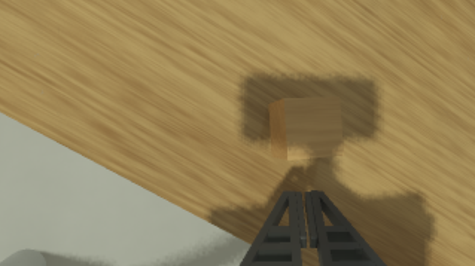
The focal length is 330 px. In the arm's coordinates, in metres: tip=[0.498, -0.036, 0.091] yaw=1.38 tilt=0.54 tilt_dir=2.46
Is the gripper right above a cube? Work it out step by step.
Cube: at (305, 128)
Going straight down, the gripper lands at: (267, 178)
Offset right in the picture ≈ 0.011 m
Offset up in the picture ≈ 0.026 m
Picture right, in the arm's axes = (cos(yaw), sin(yaw)) = (cos(1.38), sin(1.38)) = (0.190, 0.982)
Picture up, in the arm's axes = (-sin(yaw), cos(yaw)) = (-0.982, 0.190)
Move = offset right · picture right + offset up · picture up = 0.011 · (0.190, 0.982) + 0.026 · (-0.982, 0.190) = (-0.023, 0.016) m
New position = tip + move = (0.498, -0.036) + (-0.023, 0.016) = (0.475, -0.020) m
Length of the move = √((-0.023)² + 0.016²) = 0.028 m
Lined up (within 0.02 m)? 0.028 ≥ 0.02, so no
